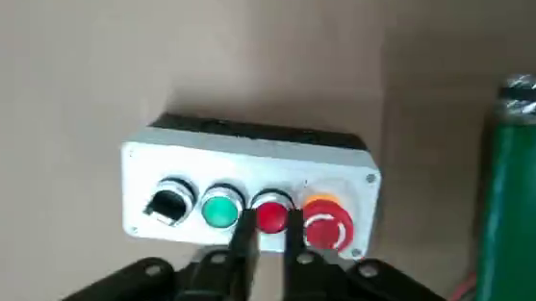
Compute the lateral displacement of the small red button at [270, 213] from the center of the fingertips.
Answer:
Left 0.7 cm
Horizontally speaking, is the control box at [193, 170] right of the tool tip? Answer yes or no.
Answer:
No
How far off are the gripper fingertips from the green button at [219, 213]?
Answer:
9.3 cm
